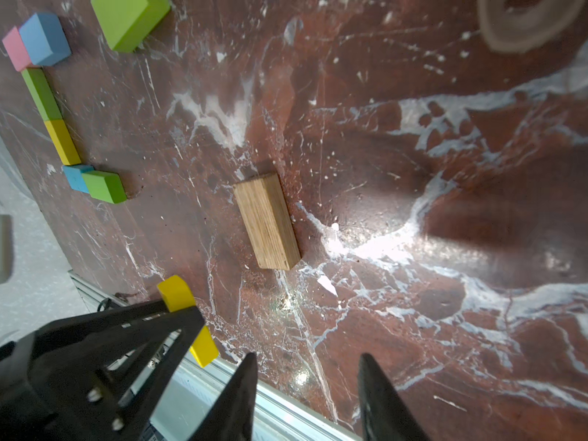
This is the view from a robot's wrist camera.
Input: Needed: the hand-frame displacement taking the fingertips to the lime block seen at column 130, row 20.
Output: Left by 4.5 in, up by 4.9 in, forward by 5.1 in.
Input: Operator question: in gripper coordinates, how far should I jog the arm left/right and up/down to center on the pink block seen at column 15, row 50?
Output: Left by 12.3 in, up by 4.8 in.
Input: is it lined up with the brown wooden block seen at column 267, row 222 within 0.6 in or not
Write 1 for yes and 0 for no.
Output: 0
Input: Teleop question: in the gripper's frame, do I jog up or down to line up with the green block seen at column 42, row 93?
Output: Up.
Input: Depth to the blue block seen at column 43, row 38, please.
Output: 8.8 in.
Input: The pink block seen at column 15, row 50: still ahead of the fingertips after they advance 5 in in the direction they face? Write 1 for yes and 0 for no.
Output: 1
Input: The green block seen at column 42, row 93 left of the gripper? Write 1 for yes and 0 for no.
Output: 1
